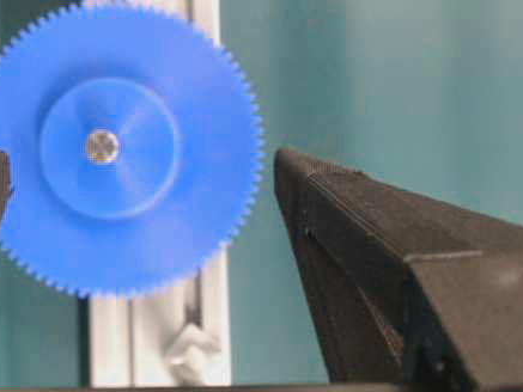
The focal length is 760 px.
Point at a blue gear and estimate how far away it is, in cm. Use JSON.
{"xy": [127, 226], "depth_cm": 31.4}
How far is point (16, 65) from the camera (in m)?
0.322
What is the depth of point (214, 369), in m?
0.329
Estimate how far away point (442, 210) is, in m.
0.115
